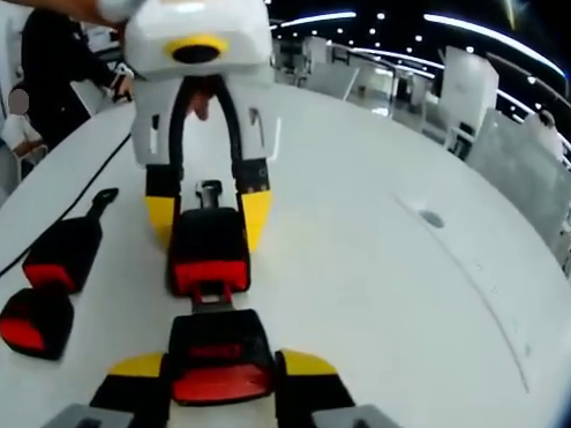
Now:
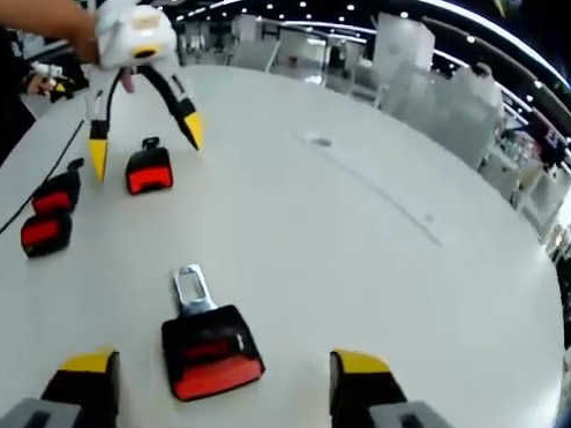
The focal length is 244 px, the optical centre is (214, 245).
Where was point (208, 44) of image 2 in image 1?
[278, 63]
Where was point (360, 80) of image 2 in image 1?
[430, 117]
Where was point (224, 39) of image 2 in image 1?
[295, 60]
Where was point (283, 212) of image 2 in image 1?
[385, 381]
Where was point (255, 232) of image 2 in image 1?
hidden
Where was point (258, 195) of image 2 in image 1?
[357, 339]
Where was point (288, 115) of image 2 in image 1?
[383, 167]
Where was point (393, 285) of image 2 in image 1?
out of view
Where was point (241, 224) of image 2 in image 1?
hidden
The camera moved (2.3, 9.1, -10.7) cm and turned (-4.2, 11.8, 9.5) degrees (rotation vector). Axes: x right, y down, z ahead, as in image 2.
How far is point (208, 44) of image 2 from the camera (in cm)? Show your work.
In image 1: (278, 63)
Lens distortion: too large to triangulate
Depth by eye: about 451.8 cm
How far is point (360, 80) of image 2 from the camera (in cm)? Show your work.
In image 1: (430, 117)
Lens distortion: too large to triangulate
Depth by eye: about 208.0 cm
